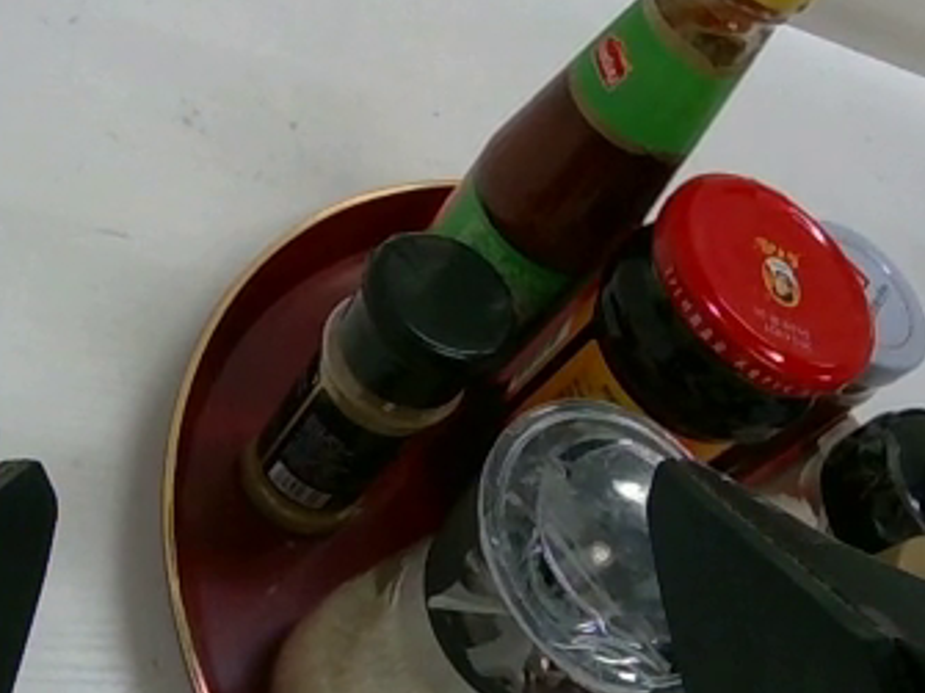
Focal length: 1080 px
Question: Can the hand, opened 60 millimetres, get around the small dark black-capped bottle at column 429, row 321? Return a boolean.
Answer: True

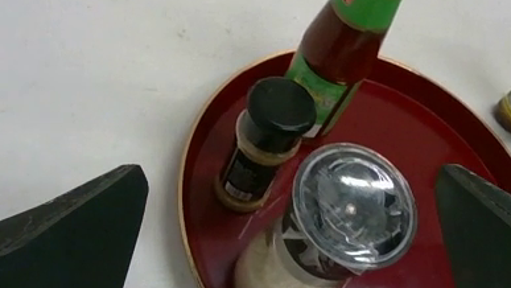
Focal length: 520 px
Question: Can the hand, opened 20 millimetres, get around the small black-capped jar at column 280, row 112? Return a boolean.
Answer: False

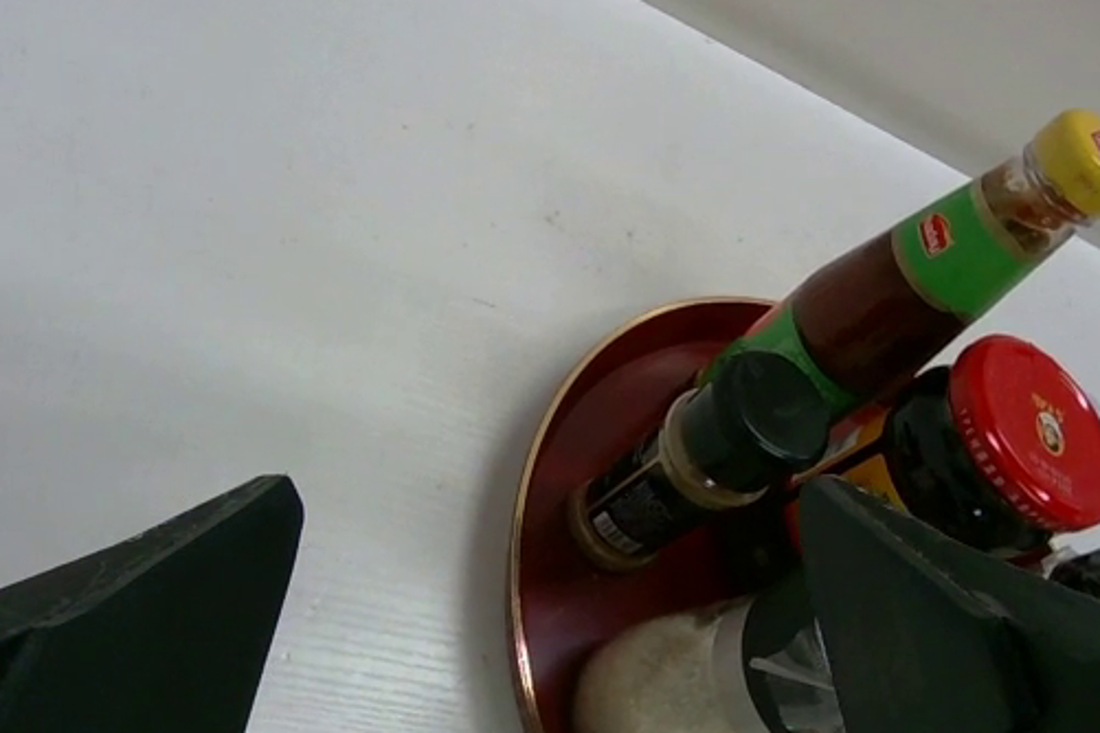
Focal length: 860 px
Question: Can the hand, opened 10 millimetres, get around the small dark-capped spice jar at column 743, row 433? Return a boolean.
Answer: False

